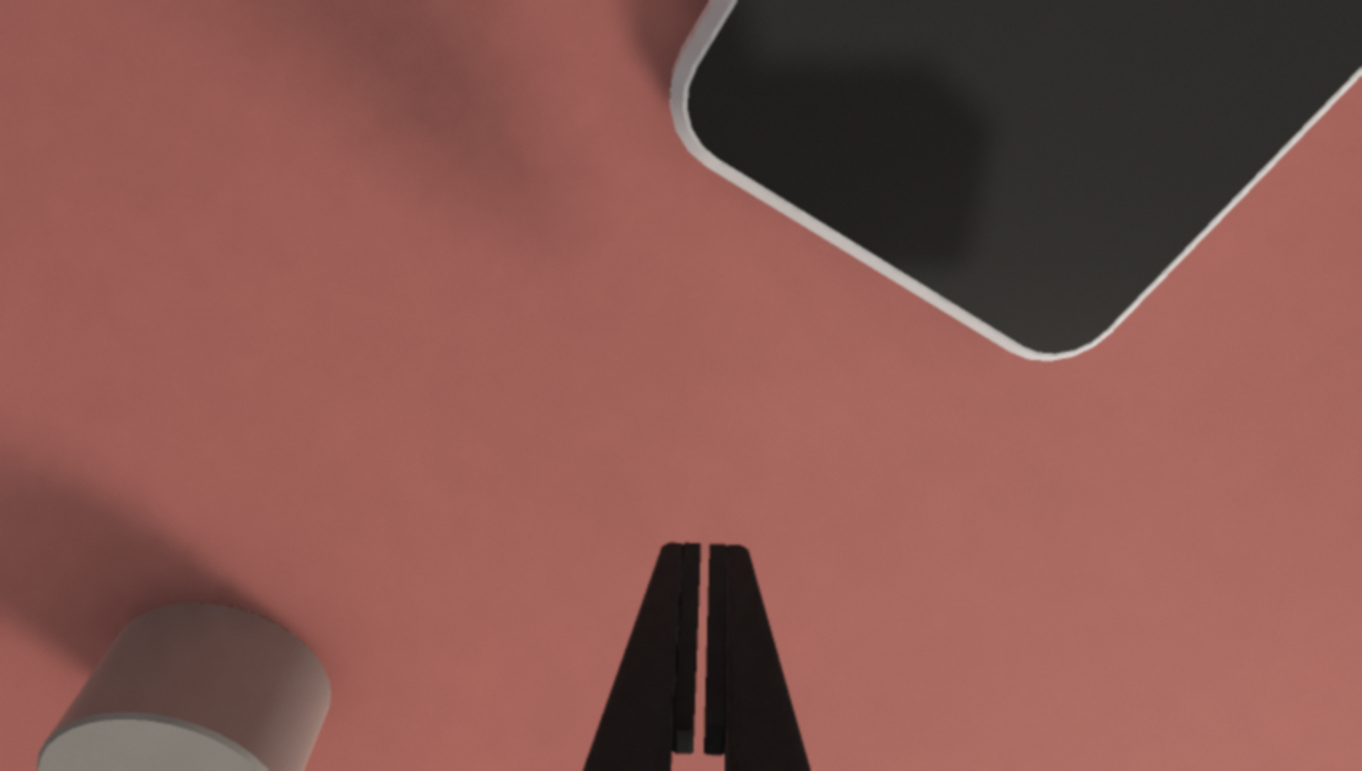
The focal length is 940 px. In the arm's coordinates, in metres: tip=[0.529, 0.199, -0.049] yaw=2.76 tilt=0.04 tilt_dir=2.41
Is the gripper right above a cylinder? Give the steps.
Cylinder: pixel (195, 697)
Spot straight below the gripper: (701, 430)
Gap right in the image ≈ -0.079 m
Gap up in the image ≈ -0.038 m
Image right, in the arm's axes = (cos(yaw), sin(yaw)) = (cos(2.76), sin(2.76)) = (-0.928, 0.372)
Image up, in the arm's axes = (-sin(yaw), cos(yaw)) = (-0.372, -0.928)
Move = gap right * image right + gap up * image up = -0.079 * (-0.928, 0.372) + (-0.038) * (-0.372, -0.928) = (0.087, 0.006) m
Target = tip + move = (0.529, 0.199) + (0.087, 0.006) = (0.616, 0.205) m
Distance to move = sqrt(0.087^2 + 0.006^2) = 0.087 m
Lined up (within 0.02 m)? 0.087 >= 0.02, so no
